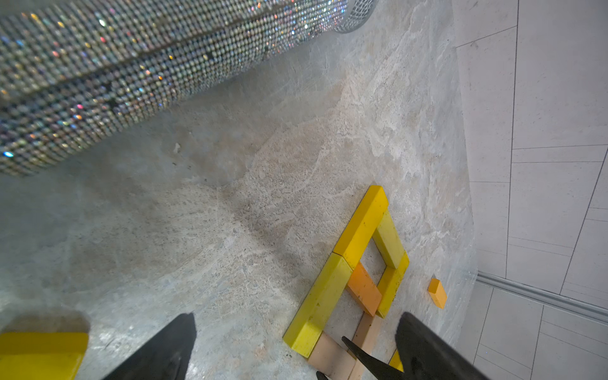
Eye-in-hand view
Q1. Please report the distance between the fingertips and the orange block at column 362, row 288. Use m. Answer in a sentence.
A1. The orange block at column 362, row 288 sits 0.167m from the gripper's fingertips.

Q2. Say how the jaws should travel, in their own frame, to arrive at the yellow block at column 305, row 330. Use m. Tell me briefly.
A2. It's 0.009m to the right, 0.091m down and 0.055m forward.

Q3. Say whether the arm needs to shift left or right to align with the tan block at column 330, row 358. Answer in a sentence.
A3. The side of the gripper that the tan block at column 330, row 358 is on is the right.

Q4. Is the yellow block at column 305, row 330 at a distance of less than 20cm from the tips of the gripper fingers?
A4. Yes.

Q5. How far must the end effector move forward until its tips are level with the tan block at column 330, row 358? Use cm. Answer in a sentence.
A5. For the fingertips to be even with the tan block at column 330, row 358, the arm must advance 6.1cm.

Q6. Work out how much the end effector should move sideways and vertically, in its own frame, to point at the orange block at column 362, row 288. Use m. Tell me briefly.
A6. Move 0.075m to the right and 0.103m down.

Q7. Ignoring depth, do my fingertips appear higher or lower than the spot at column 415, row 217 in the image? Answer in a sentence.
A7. The fingertips are lower in the image.

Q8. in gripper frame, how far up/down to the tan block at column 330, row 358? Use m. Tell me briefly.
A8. You'd move 0.143m down.

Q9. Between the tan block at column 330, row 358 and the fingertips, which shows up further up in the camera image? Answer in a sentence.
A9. The fingertips are further up in the camera image.

